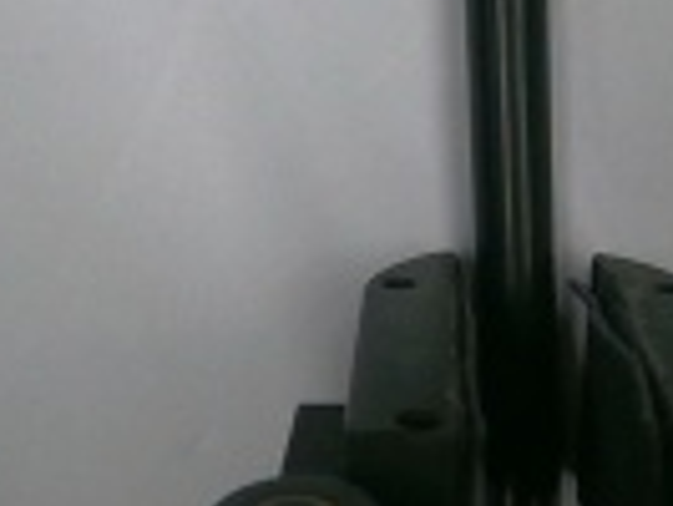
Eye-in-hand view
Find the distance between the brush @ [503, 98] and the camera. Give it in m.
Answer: 0.096 m
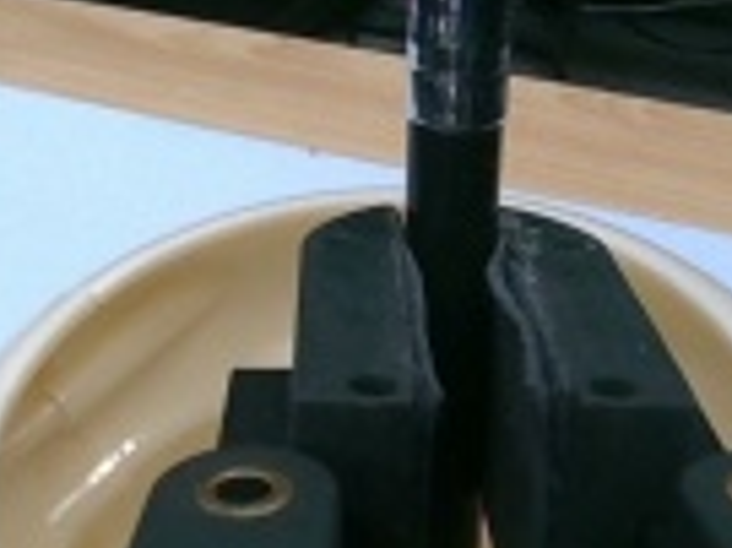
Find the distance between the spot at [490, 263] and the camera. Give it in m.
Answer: 0.101 m
